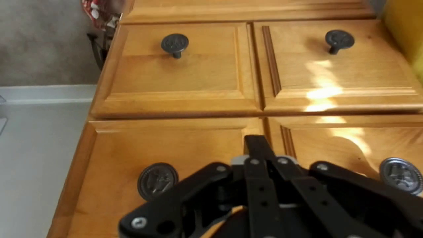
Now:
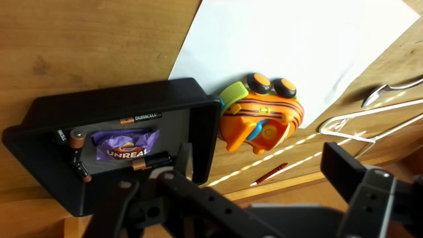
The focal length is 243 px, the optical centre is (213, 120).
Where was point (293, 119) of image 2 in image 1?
out of view
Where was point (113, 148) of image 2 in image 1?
out of view
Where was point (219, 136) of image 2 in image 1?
out of view
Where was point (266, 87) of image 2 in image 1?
out of view
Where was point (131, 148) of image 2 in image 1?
out of view
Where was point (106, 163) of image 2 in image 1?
out of view
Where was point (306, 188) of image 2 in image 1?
out of view
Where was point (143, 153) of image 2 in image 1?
out of view
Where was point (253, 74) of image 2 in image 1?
out of view
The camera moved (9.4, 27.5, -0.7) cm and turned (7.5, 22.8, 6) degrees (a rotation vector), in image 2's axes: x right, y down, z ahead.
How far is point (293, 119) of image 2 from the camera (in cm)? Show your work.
In image 1: out of view, so can't triangulate
Estimated depth: about 27.7 cm
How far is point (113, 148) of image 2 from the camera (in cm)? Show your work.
In image 1: out of view, so can't triangulate
Estimated depth: about 26.1 cm
